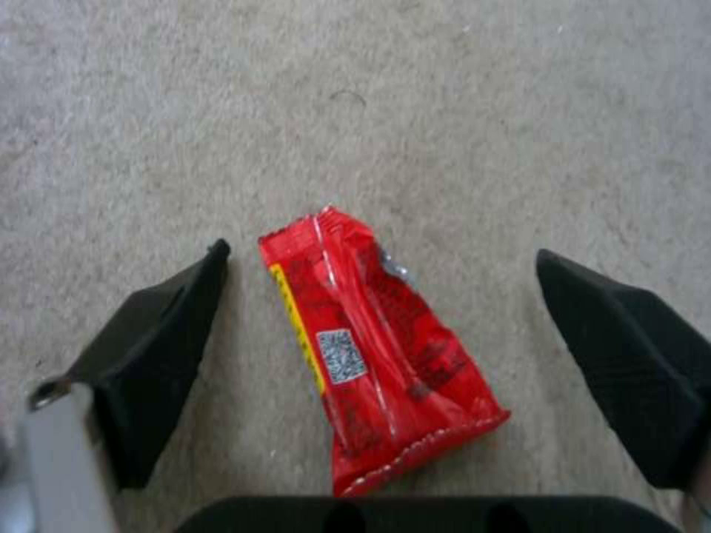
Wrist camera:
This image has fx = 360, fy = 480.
**Question:** Where along the depth axis is the point at [365, 314], counting from the camera? Report lengths in centimetres. Roughly is fine. Digits only.
**Answer:** 11

**Question:** which one closer to camera, the red wrapper located at [370, 349] or the point at [571, 180]?
**Answer:** red wrapper located at [370, 349]

**Question:** Which one is closer up, the point at [163, 75] or the point at [18, 307]?
**Answer:** point at [18, 307]

